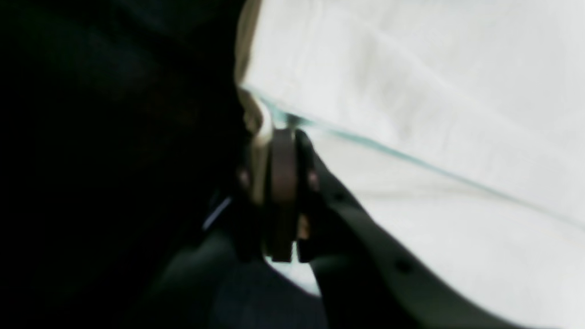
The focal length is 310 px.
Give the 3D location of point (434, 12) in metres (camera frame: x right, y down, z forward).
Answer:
(0.063, -0.068, 0.142)

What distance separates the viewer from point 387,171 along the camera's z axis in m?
0.147

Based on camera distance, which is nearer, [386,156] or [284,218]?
[284,218]

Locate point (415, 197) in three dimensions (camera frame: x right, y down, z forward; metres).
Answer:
(0.058, 0.016, 0.153)

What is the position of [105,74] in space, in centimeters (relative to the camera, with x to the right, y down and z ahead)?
(-6.6, -3.2, 10.6)

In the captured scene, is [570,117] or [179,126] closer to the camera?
[179,126]

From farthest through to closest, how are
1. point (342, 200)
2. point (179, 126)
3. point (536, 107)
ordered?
point (536, 107) → point (179, 126) → point (342, 200)

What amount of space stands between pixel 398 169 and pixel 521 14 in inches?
4.16

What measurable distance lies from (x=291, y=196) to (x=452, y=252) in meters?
0.113

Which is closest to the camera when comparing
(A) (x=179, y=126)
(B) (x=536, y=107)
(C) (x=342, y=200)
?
(C) (x=342, y=200)

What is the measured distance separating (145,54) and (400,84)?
10.4 centimetres

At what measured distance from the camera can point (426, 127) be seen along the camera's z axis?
0.147 m

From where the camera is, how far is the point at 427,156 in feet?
0.494

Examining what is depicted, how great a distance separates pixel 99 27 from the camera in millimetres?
103

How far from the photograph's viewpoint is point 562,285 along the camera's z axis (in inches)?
7.77

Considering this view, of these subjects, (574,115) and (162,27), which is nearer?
(162,27)

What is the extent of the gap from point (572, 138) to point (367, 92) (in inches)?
5.62

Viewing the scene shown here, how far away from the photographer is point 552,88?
0.182m

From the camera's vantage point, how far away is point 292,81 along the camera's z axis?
0.124m

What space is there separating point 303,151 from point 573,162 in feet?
0.607

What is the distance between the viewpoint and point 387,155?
0.479ft

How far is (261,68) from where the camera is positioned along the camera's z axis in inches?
4.65

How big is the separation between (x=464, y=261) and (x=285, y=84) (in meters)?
0.132
